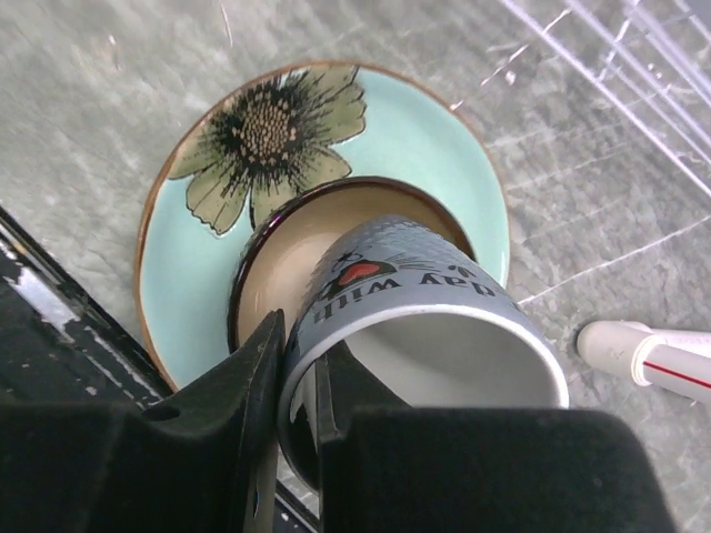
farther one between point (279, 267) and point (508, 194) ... Point (508, 194)
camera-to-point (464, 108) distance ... 282 millimetres
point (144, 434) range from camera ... 40 millimetres
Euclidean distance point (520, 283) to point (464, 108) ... 118 millimetres
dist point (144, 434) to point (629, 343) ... 332 millimetres
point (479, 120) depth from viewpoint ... 288 millimetres
